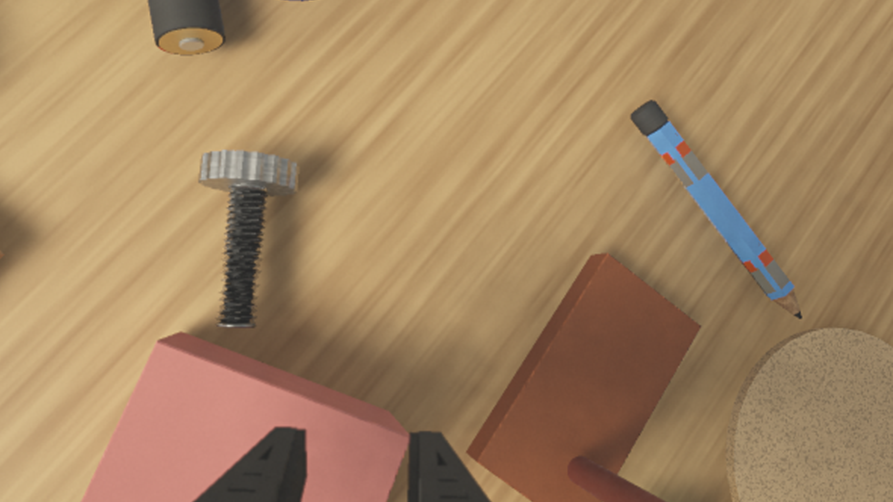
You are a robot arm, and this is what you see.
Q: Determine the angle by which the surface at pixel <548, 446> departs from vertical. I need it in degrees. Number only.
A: 90
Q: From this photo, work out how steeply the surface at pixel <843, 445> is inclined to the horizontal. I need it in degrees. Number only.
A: 0
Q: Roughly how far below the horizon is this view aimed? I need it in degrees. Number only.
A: 74
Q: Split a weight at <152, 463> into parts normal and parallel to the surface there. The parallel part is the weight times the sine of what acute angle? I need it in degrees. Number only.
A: 0
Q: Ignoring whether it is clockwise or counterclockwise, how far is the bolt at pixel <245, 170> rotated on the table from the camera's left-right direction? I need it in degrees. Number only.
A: 87
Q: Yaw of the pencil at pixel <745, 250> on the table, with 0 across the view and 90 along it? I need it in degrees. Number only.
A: 51
